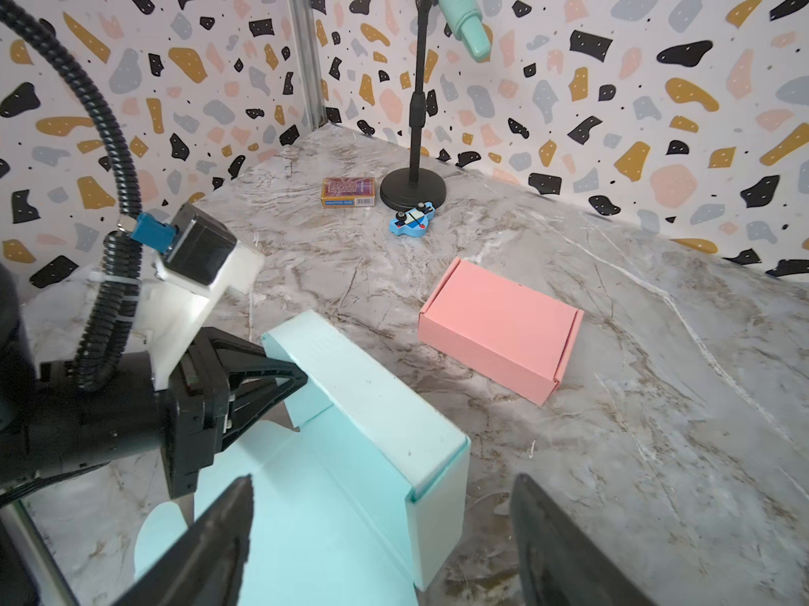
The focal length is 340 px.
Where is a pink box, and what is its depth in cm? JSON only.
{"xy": [496, 324], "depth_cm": 36.6}
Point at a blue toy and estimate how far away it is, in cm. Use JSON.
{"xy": [408, 223], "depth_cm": 51.5}
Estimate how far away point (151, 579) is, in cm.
6.2
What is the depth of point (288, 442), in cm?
33.2
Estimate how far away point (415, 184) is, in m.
0.577
